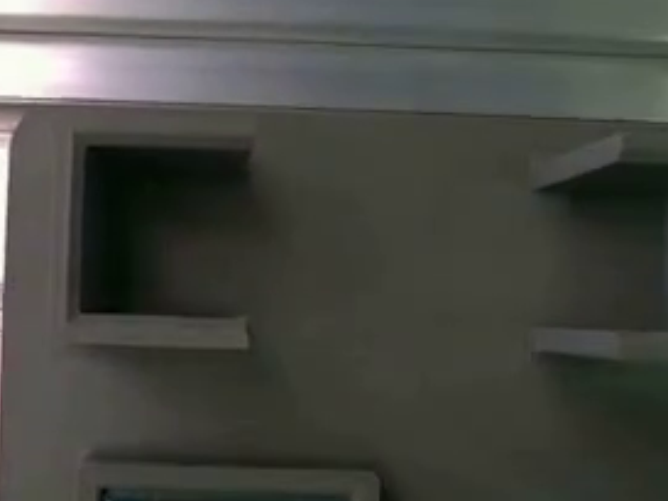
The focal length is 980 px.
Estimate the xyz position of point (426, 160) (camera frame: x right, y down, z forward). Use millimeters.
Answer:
(18, -19, 205)

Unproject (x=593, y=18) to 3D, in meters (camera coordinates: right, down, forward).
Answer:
(0.055, -0.050, 0.220)

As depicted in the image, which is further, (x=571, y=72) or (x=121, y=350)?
(x=571, y=72)

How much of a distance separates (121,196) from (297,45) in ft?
0.166

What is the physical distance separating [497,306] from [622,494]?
0.046 meters

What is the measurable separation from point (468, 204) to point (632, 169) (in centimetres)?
3.6

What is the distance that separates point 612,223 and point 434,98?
0.045m

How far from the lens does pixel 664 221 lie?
0.212m

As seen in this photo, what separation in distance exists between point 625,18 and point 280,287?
0.095m

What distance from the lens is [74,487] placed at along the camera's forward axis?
0.189 metres

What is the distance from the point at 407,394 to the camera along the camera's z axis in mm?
202

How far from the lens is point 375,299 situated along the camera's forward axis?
20.2cm

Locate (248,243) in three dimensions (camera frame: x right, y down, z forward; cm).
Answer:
(-1.8, -0.1, 19.8)

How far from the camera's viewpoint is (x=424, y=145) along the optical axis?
20.6 centimetres

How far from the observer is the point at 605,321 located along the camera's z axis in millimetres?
209

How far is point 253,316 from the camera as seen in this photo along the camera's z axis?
198mm

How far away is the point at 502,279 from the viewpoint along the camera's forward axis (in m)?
0.206

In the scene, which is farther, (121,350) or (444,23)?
(444,23)

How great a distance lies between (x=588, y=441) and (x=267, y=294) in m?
0.072

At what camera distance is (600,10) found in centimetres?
22.0

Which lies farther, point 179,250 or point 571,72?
point 571,72
